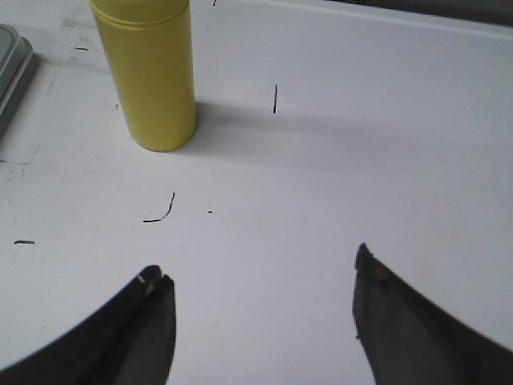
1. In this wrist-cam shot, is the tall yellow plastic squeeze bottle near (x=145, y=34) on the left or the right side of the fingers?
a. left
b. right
a. left
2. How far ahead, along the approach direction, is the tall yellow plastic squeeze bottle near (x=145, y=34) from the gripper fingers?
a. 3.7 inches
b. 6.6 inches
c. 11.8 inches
b. 6.6 inches
